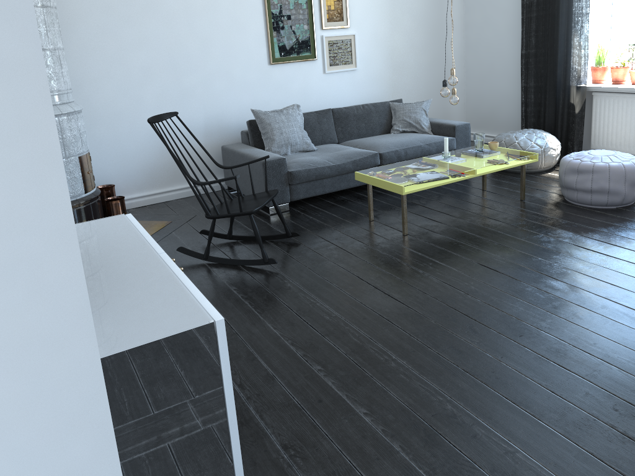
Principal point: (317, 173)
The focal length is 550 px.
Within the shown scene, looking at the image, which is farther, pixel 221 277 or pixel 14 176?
pixel 221 277

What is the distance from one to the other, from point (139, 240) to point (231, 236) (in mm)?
5829

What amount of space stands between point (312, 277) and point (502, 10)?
4.48m

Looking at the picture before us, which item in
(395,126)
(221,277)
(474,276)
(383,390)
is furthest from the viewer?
(395,126)

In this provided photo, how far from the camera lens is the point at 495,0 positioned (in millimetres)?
6414

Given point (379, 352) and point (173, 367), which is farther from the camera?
point (379, 352)

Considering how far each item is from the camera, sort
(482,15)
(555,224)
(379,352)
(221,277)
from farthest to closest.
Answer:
(482,15) → (555,224) → (221,277) → (379,352)

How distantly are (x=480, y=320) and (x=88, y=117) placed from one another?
12.4ft

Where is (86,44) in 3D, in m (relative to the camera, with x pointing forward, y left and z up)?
(4.78, 2.02, 1.12)

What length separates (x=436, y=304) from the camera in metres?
2.94

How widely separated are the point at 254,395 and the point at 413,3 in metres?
5.28

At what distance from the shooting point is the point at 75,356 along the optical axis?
0.57m

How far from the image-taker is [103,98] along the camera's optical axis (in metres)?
4.92

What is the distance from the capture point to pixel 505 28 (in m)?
6.37

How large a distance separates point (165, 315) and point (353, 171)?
4864 mm

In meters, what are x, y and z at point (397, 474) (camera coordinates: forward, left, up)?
(1.83, -0.27, -1.01)

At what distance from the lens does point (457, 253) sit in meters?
3.59

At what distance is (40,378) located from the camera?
1.84ft

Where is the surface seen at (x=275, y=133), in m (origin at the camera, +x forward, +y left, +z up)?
(5.10, 0.40, 0.37)

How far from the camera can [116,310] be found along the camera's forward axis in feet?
28.0

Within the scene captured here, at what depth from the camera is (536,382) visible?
2245mm

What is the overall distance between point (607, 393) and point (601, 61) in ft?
14.5

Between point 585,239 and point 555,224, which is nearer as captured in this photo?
point 585,239
